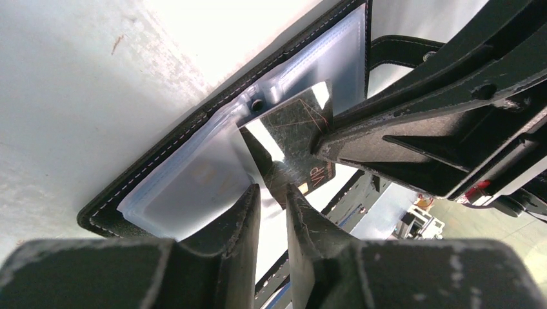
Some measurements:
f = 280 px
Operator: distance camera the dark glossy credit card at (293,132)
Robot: 0.140 m or so.
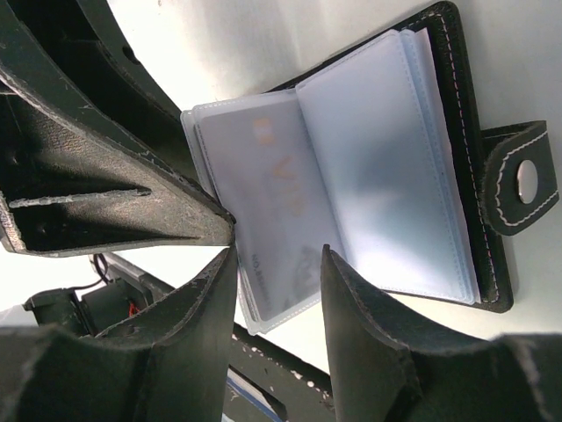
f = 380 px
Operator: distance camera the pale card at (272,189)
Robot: 0.157 m or so.
